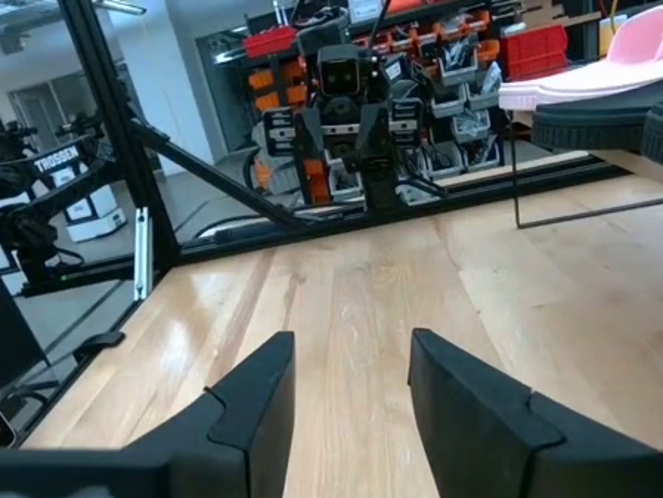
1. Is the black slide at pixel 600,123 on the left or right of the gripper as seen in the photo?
right
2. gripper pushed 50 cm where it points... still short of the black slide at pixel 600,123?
No
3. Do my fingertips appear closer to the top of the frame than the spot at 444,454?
Yes
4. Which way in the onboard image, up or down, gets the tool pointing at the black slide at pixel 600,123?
up
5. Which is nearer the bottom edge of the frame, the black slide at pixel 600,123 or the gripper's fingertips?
The gripper's fingertips
